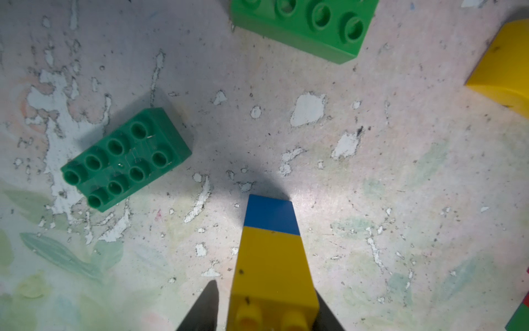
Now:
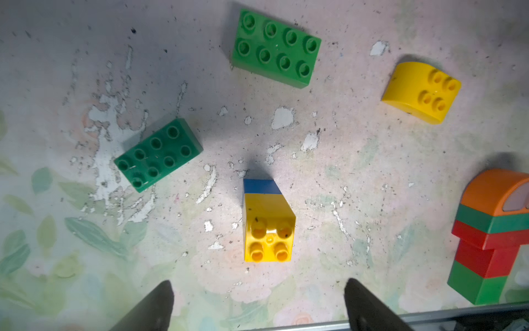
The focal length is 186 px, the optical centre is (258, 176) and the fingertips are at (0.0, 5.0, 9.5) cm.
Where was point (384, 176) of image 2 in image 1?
[448, 197]
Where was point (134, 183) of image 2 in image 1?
[92, 201]
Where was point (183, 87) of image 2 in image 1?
[159, 59]
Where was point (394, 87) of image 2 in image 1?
[492, 63]
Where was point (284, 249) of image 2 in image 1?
out of view
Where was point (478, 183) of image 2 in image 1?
out of view
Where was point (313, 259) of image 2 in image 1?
[335, 293]
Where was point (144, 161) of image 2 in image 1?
[102, 171]
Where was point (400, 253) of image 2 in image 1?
[450, 292]
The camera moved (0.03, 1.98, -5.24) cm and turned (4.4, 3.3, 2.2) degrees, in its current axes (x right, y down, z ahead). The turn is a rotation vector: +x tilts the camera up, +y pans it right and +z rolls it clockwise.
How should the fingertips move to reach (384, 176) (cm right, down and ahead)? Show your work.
In image 1: (448, 197)
Lens distortion: small
Corrected for the turn = (448, 197) rotated by (-4.4, -3.3, -2.2) degrees = (430, 203)
Shift in x = 430 − 384 = 46 px
Pixels from centre = 430 − 258 = 172 px
Depth = (focal length × move right − pixels from centre × move ahead) / shift = (186 × 0.03 − 172 × (-5.24)) / 46 = (5.58 − (-901.28)) / 46 = 906.86 / 46 = 19.7 cm
Right of the camera = (x − centre x) × depth / focal length = (384 − 258) × 19.7 / 186 = 13.3 cm
Down from the camera = (y − centre y) × depth / focal length = (176 − 176) × 19.7 / 186 = 0.0 cm
Offset = (right, down, depth) − fingertips = (13.3, 0.0, 19.7) − (0.0, 5.0, 9.5) = (13.3, -5.0, 10.2) cm
Between the fingers? no
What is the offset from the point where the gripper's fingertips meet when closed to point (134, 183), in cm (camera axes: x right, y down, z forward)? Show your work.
In image 1: (92, 201)
Lens distortion: small
Corrected for the turn = (92, 201) rotated by (-4.4, -3.3, -2.2) degrees = (70, 225)
Shift in x = 70 − 134 = -64 px
Pixels from centre = 70 − 258 = -188 px
Depth = (focal length × move right − pixels from centre × move ahead) / shift = (186 × 0.03 − (-188) × (-5.24)) / (-64) = (5.58 − 985.12) / (-64) = -979.54 / (-64) = 15.3 cm
Right of the camera = (x − centre x) × depth / focal length = (134 − 258) × 15.3 / 186 = -10.2 cm
Down from the camera = (y − centre y) × depth / focal length = (183 − 176) × 15.3 / 186 = 0.6 cm
Offset = (right, down, depth) − fingertips = (-10.2, 0.6, 15.3) − (0.0, 5.0, 9.5) = (-10.2, -4.4, 5.8) cm
Between the fingers? no
